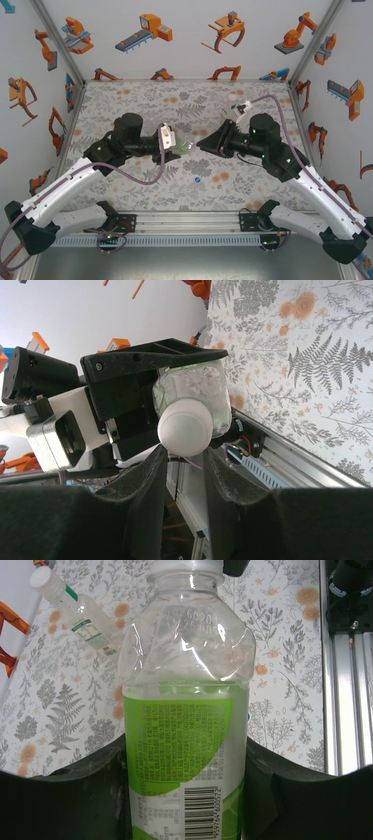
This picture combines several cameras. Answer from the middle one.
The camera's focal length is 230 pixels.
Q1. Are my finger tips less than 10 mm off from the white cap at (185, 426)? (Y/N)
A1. N

